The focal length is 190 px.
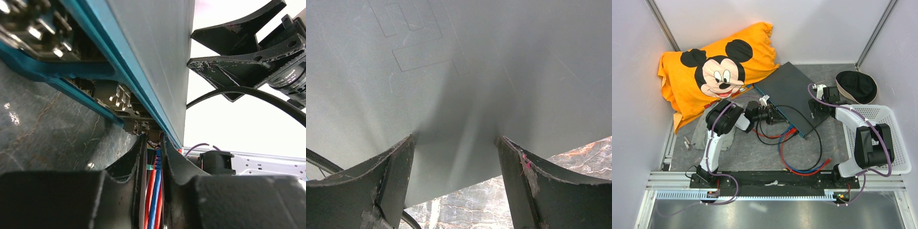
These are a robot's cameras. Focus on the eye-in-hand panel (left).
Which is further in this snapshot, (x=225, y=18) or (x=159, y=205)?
(x=225, y=18)

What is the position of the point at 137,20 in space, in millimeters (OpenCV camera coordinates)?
(-5, -27, 53)

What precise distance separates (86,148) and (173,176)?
61 millimetres

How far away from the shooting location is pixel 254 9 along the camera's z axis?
51.7cm

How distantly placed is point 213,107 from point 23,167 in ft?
2.287

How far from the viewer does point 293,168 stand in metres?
0.441

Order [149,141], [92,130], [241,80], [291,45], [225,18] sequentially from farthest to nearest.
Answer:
[225,18] > [241,80] > [291,45] > [149,141] > [92,130]

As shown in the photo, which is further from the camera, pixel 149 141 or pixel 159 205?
pixel 159 205

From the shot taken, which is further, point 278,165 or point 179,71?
point 278,165

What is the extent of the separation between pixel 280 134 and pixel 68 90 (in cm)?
81.9

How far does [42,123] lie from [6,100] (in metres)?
0.017

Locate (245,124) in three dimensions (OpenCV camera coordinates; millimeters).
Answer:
(345, 35, 717)

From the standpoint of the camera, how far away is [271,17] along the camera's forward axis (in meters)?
0.249

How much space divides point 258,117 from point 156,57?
0.729m

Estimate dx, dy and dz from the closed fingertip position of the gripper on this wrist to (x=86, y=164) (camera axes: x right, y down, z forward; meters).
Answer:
(-0.039, 0.010, -0.039)

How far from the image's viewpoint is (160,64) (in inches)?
3.41

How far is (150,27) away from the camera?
68 millimetres

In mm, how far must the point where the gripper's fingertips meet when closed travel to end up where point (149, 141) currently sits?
4

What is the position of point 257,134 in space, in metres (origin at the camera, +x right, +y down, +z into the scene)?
(0.397, 0.073, 0.726)

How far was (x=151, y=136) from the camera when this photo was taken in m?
0.144

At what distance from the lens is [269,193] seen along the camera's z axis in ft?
0.105

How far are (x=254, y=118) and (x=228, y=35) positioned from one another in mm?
517

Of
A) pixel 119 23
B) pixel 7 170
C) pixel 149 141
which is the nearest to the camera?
pixel 119 23

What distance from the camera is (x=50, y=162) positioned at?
8.2 cm

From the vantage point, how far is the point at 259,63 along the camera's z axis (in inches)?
8.16

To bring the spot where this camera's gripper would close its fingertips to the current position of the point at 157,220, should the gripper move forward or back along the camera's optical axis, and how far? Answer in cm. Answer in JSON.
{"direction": "forward", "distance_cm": 5.8}

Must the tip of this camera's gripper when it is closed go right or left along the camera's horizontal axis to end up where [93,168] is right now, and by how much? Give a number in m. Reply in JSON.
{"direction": "left", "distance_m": 0.038}
